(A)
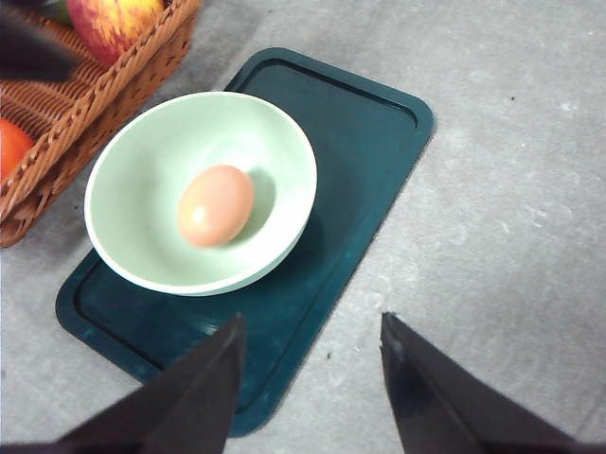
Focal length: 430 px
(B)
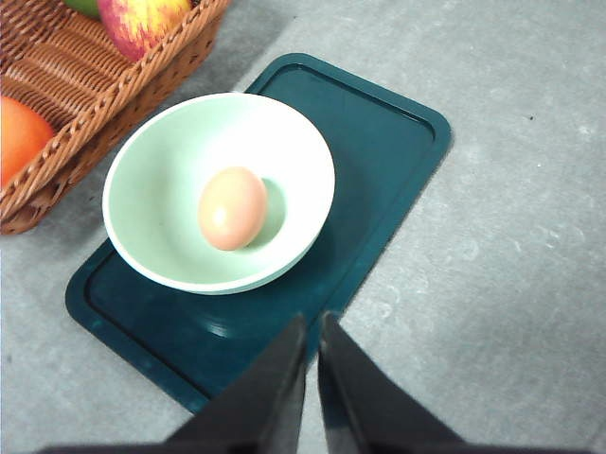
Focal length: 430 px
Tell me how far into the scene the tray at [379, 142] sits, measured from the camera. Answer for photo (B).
About 0.324 meters.
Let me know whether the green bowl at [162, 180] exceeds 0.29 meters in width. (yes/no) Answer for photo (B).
No.
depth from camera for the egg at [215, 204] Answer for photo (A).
About 0.259 meters.
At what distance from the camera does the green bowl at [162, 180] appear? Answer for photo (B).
About 0.282 meters.
